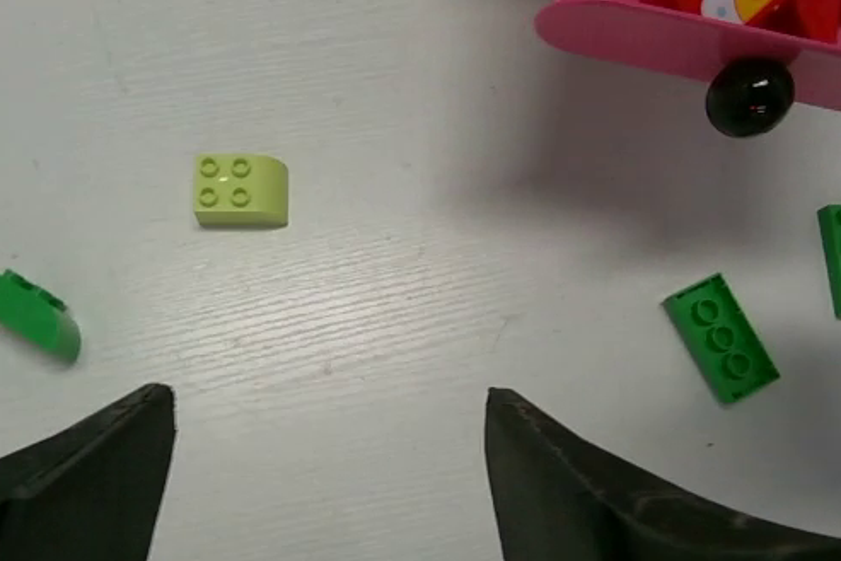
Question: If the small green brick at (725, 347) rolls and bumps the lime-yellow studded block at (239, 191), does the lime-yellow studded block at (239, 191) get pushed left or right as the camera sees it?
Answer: left

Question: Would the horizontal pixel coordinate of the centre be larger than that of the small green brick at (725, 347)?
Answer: no

